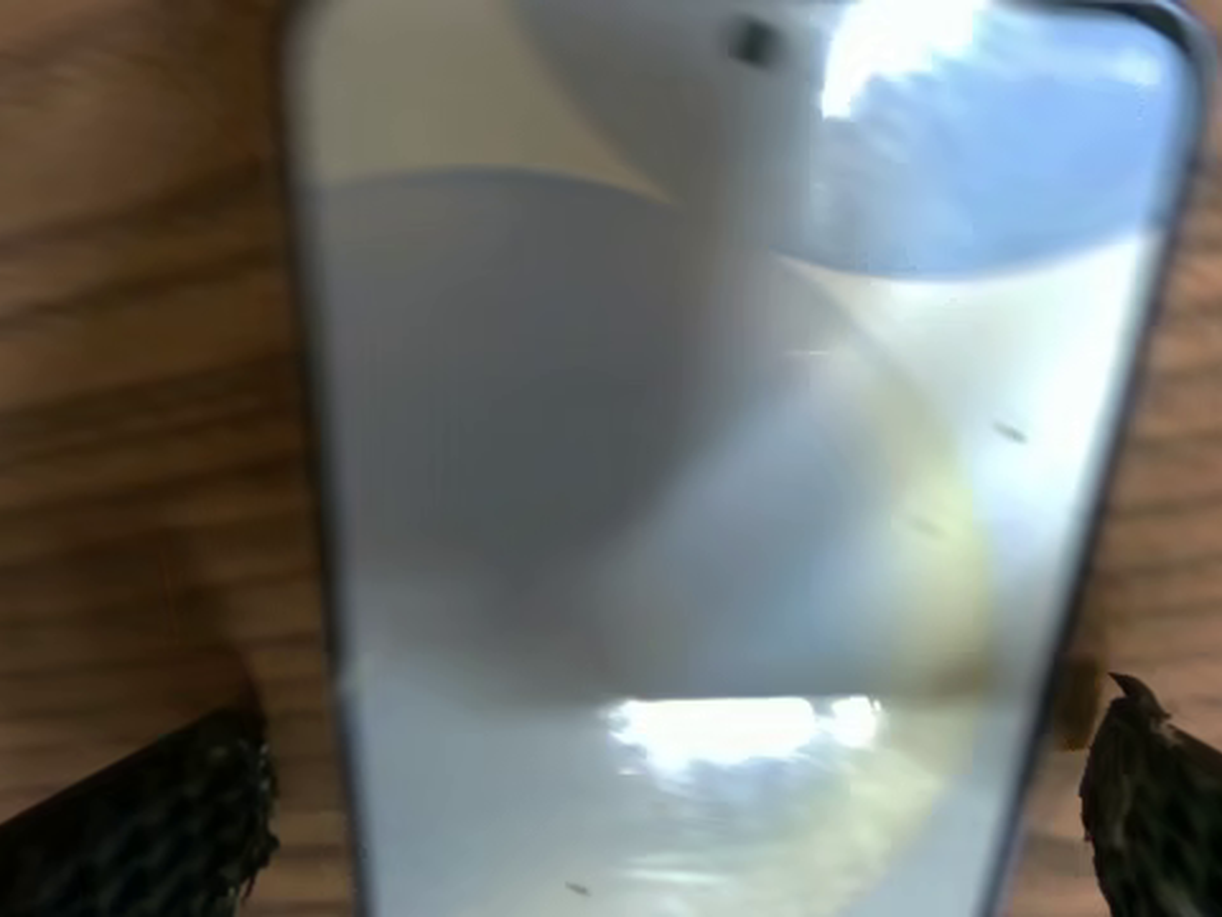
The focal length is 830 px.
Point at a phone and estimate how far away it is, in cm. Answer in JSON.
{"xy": [734, 245], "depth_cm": 7.7}
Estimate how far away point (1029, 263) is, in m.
0.079
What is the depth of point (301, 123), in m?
0.072
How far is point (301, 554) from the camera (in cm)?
8.7
